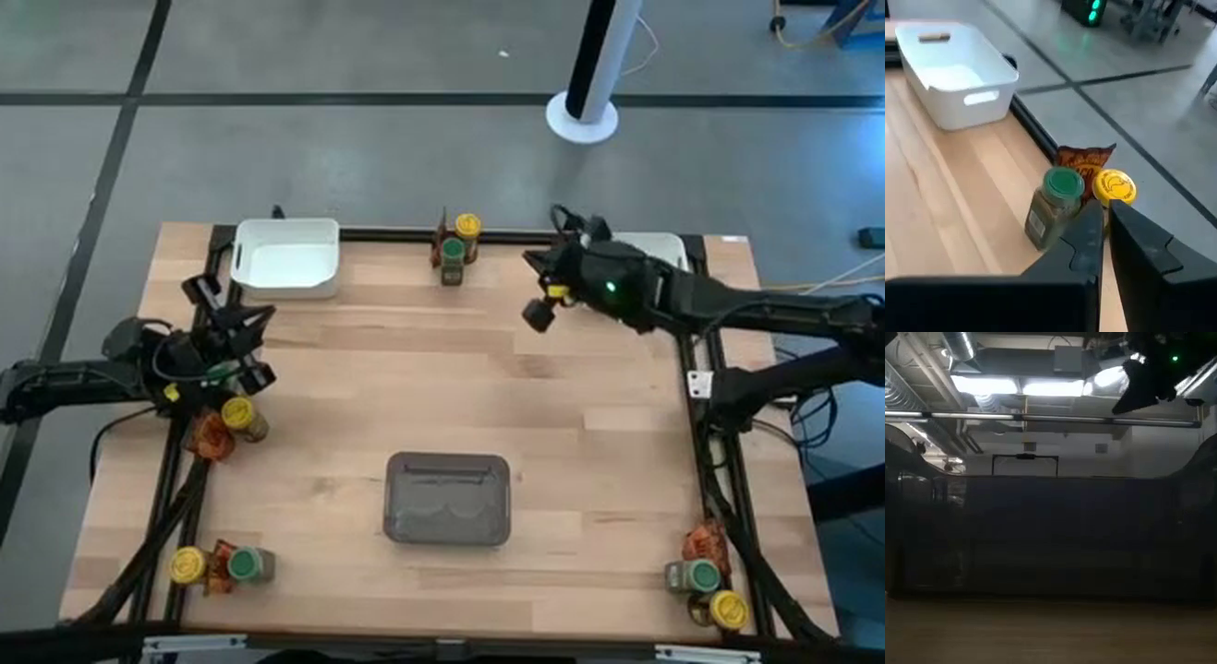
[request] For alignment with the green-lidded jar located at column 1053, row 207, what lateral step should the arm take?
[reply] 1.2 in left
[request] how far away is the green-lidded jar located at column 1053, row 207 from the camera in this shot
[reply] 12.5 in
